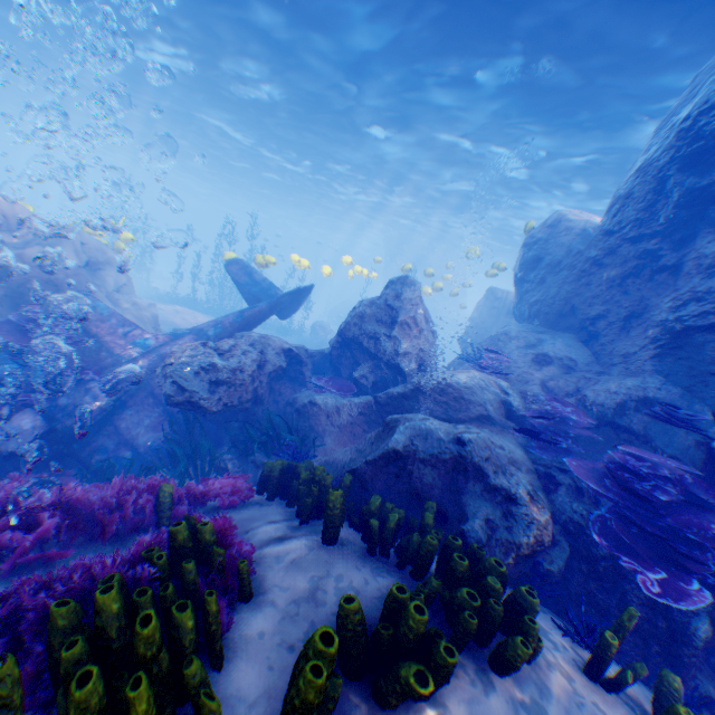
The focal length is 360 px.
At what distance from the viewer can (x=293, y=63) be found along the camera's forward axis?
1466 centimetres

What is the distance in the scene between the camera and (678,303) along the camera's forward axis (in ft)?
21.7

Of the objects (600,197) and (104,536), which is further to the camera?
(600,197)

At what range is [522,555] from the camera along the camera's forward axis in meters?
4.47

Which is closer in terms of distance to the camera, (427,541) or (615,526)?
(427,541)

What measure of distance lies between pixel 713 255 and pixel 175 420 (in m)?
11.4

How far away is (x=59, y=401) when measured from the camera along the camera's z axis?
7.38 m

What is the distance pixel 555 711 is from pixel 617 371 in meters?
6.83

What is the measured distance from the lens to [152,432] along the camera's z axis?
818 cm

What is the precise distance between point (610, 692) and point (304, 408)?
6.56 meters

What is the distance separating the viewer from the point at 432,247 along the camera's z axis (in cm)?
4203

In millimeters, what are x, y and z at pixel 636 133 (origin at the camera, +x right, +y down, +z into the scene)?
(10367, -8331, 13297)

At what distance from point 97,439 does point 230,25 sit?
1531cm

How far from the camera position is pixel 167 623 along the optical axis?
2307mm

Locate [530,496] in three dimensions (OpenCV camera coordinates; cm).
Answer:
(222, 179, 459)

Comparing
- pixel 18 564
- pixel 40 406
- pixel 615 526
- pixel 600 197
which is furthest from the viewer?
pixel 600 197

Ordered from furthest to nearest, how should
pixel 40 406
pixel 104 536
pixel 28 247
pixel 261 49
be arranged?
pixel 261 49, pixel 28 247, pixel 40 406, pixel 104 536

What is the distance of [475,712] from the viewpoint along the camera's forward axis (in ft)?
8.25

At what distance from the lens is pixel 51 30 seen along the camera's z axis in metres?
17.2

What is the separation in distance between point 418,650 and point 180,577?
1.88 m

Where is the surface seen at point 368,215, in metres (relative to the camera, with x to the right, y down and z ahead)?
(1.10, -14.83, 37.22)

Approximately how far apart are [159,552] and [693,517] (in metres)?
5.59
